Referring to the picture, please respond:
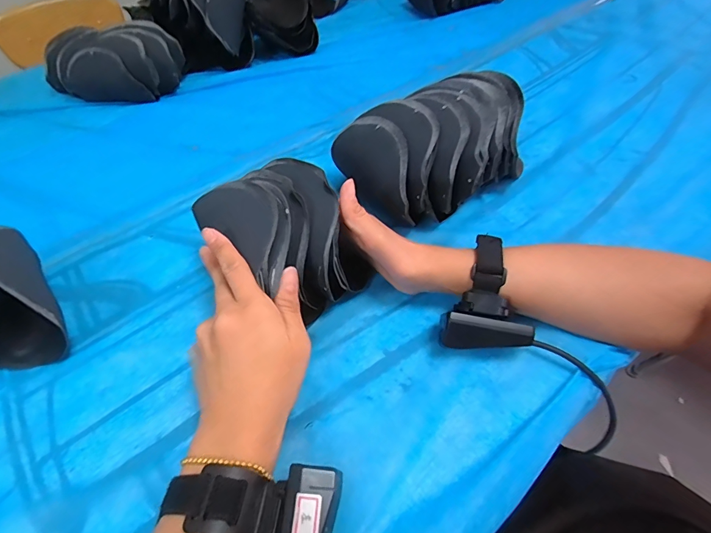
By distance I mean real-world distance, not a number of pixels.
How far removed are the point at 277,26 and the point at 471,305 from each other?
72.2cm

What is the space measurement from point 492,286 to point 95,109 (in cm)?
75.9

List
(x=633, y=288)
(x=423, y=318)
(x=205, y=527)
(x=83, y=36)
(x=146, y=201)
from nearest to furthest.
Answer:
(x=205, y=527), (x=633, y=288), (x=423, y=318), (x=146, y=201), (x=83, y=36)

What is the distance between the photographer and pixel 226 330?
0.272 meters

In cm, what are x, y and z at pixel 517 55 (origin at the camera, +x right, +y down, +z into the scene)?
(33.1, -43.1, 79.2)

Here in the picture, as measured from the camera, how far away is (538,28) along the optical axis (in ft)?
2.857

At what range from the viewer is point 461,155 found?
1.270ft

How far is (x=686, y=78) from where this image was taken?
662 mm

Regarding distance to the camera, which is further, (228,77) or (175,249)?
(228,77)

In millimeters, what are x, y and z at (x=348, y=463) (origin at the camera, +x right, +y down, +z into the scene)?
(-5, 139, 284)

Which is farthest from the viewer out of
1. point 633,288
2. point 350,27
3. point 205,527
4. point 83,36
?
point 350,27

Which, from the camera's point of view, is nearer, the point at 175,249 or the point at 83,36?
the point at 175,249

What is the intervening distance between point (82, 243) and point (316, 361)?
34.4 cm

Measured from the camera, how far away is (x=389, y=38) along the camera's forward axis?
2.849ft

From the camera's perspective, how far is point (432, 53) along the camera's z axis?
80.2 centimetres

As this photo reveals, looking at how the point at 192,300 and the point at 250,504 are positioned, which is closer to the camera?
the point at 250,504

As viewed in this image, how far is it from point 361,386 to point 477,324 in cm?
10.7

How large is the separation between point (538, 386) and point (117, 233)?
491 mm

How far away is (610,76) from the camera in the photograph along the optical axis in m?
0.681

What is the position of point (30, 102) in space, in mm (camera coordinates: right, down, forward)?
(-621, -313, 732)

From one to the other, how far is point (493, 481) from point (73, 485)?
29.9 centimetres

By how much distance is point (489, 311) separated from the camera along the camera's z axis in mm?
316

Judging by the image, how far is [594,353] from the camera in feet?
1.077
